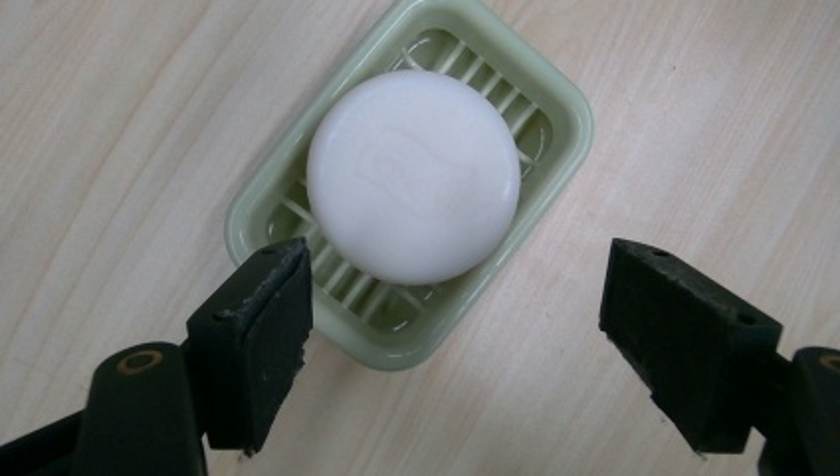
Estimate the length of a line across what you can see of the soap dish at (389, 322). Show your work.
Real span ≈ 8.3 cm
Endpoints: (316, 99), (509, 255)
Apparent span = √((509 − 316)² + (255 − 99)²) = 248 px
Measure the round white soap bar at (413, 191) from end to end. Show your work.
Real span ≈ 6.2 cm
Endpoints: (413, 72), (413, 284)
Apparent span = 284 − 72 = 212 px
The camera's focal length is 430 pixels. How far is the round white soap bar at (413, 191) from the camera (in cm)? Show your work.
Depth = focal length × real span / apparent span = 430 × 6.2 / 212 = 12.6 cm
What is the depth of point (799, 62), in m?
0.192
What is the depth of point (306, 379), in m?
0.175
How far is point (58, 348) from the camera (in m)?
0.166
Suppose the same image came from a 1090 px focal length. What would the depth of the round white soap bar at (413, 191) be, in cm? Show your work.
Depth = focal length × real span / apparent span = 1090 × 6.2 / 212 = 31.9 cm
